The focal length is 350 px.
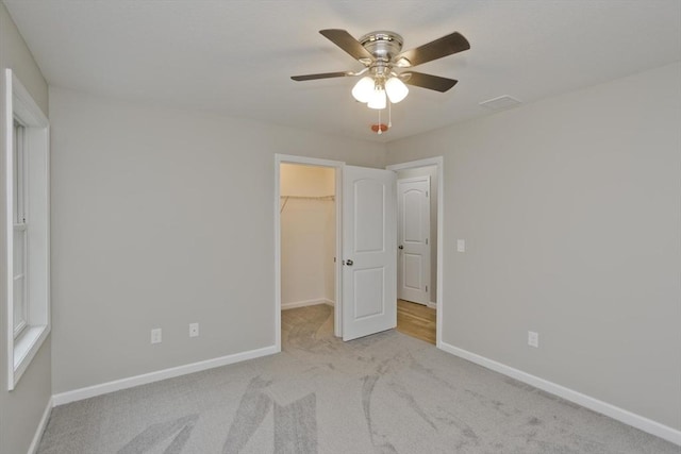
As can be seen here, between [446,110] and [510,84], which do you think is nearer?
[510,84]

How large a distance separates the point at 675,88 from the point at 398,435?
2.77 m

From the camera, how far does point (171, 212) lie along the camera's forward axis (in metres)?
3.00

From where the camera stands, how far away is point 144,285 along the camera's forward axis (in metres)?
2.90

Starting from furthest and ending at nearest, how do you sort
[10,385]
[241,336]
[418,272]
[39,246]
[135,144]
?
[418,272] > [241,336] > [135,144] > [39,246] > [10,385]

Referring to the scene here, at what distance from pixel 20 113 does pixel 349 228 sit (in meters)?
2.81

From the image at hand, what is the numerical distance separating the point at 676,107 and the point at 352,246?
280 centimetres

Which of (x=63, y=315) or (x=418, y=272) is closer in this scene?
(x=63, y=315)

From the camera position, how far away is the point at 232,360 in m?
3.30

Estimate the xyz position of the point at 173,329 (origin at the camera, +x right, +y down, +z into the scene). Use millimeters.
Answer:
(-1463, 898, 3037)

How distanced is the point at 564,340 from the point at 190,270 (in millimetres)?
3156

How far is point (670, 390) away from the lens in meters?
2.18

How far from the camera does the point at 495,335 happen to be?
318 cm

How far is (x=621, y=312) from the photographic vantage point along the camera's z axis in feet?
7.86

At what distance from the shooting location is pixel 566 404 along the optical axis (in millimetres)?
2562

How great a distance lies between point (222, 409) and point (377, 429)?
1.10 meters

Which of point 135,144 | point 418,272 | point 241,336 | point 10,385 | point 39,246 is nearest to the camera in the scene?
point 10,385

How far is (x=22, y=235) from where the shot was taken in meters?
2.30

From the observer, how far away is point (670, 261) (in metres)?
2.18

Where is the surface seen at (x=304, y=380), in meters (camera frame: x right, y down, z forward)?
(-0.30, 1.30, 2.94)

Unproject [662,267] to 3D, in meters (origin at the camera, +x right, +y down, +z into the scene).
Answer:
(2.06, 0.26, 2.21)

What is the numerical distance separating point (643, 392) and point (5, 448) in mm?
3617

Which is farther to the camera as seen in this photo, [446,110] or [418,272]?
[418,272]
